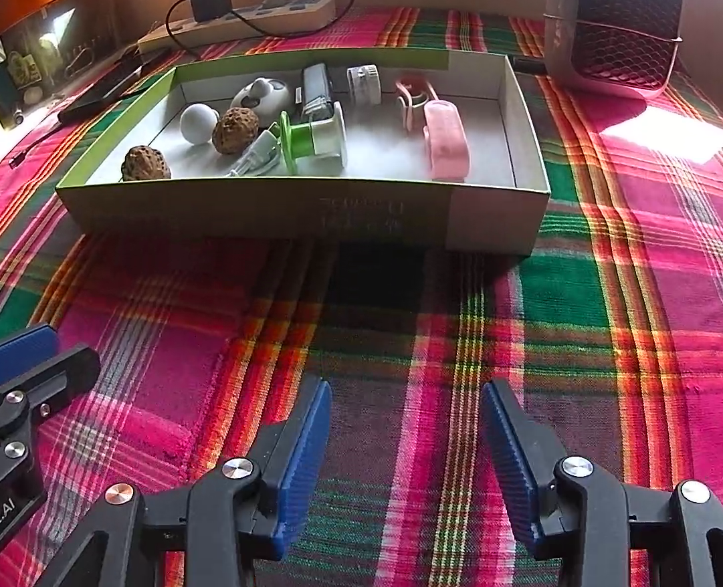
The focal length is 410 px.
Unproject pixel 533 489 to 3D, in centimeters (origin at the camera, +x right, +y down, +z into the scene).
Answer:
(3.2, 3.8, 6.8)

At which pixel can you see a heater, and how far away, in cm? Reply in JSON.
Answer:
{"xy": [616, 21], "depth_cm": 20.4}

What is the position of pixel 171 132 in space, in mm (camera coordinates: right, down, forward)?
(-137, -111, 253)

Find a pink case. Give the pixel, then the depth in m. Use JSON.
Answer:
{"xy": [446, 146], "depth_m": 0.179}

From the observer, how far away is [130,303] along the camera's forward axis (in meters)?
0.165

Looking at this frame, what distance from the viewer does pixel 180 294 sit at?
0.166 meters

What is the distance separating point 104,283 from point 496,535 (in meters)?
0.196

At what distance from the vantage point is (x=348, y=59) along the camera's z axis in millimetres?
239

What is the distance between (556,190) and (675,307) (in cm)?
8.6

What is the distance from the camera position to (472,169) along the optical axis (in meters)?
0.200

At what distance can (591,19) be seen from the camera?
20.9 centimetres

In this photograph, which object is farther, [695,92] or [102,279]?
[695,92]

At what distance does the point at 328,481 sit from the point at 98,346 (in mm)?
115

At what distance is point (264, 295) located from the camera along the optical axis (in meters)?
0.161

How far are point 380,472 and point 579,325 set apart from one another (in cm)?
9.1

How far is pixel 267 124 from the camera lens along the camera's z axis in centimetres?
23.3

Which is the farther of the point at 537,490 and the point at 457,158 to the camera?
the point at 457,158

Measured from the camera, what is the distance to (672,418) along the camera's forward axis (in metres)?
0.112
